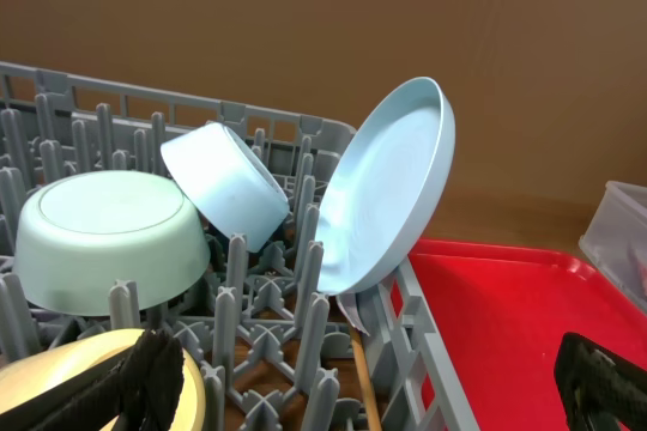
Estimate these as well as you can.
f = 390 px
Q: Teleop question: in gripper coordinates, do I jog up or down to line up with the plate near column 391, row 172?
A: down
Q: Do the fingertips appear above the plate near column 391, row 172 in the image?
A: no
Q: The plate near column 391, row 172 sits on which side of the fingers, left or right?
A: right
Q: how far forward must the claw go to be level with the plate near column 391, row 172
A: ~24.3 cm
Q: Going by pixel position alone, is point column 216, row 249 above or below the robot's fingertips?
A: above
